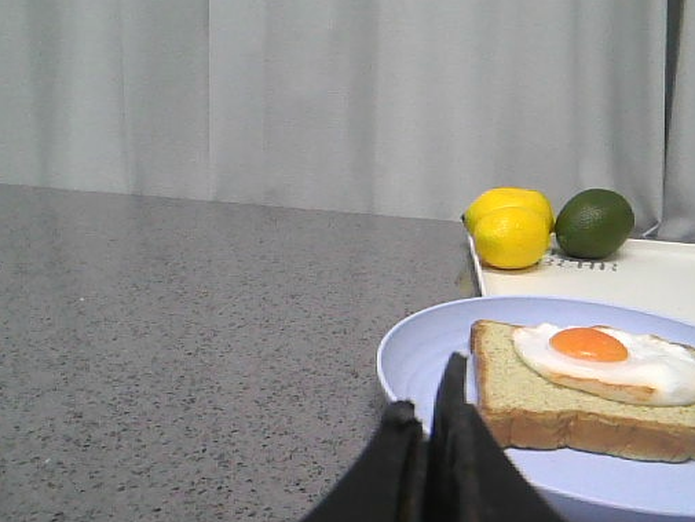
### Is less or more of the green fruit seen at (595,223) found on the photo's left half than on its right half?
less

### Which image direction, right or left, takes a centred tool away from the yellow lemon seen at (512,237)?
left

